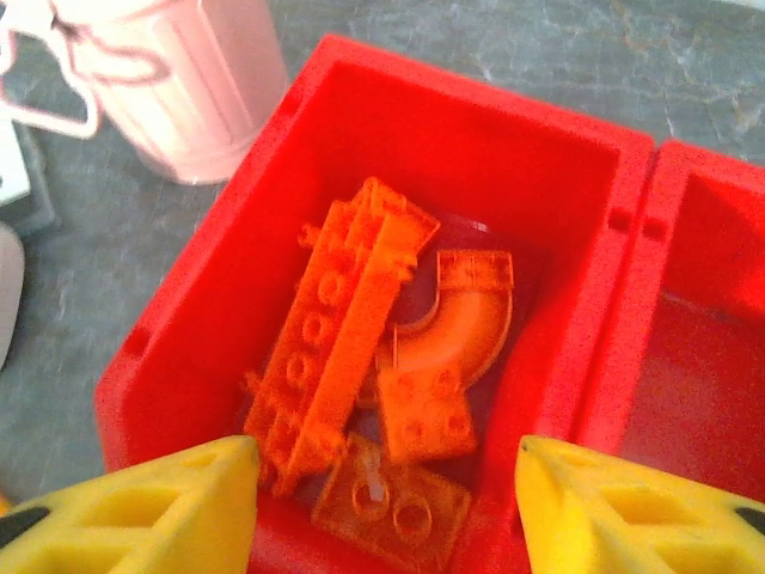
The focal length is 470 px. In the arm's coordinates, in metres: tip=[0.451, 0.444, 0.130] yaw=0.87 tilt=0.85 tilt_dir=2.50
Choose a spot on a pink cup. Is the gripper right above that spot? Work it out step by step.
Pink cup: pixel (191, 72)
Where the gripper would land: (402, 467)
Offset right in the picture ≈ -0.079 m
Offset up in the picture ≈ 0.142 m
Picture right, in the arm's axes = (cos(yaw), sin(yaw)) = (cos(0.87), sin(0.87)) = (0.645, 0.764)
Picture up, in the arm's axes = (-sin(yaw), cos(yaw)) = (-0.764, 0.645)
Move = offset right × picture right + offset up × picture up = -0.079 × (0.645, 0.764) + 0.142 × (-0.764, 0.645) = (-0.159, 0.031) m
New position = tip + move = (0.451, 0.444) + (-0.159, 0.031) = (0.292, 0.475) m
Length of the move = √((-0.159)² + 0.031²) = 0.162 m
Lined up (within 0.02 m)? 0.162 ≥ 0.02, so no
